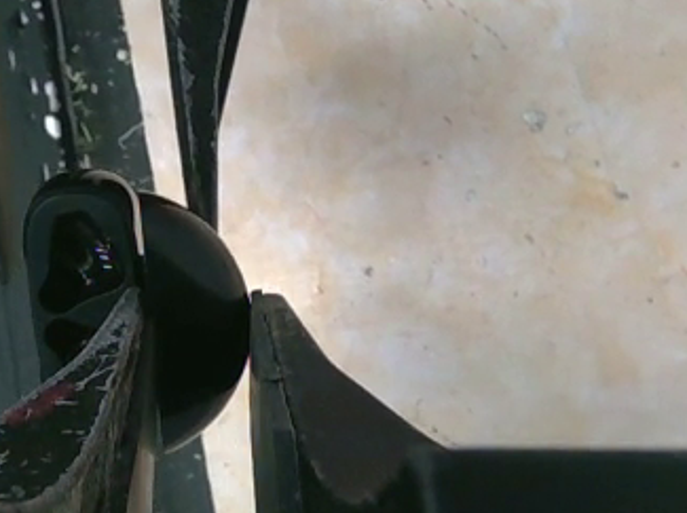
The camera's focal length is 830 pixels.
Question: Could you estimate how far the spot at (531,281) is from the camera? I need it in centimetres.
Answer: Approximately 33.8 cm.

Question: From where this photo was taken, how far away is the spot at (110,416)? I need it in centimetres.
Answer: Approximately 8.7 cm.

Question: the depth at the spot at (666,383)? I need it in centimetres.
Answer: Approximately 32.6 cm.

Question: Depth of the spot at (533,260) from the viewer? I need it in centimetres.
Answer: Approximately 33.8 cm.

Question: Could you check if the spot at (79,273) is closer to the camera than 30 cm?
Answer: Yes.

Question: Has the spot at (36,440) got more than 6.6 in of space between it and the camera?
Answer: No.

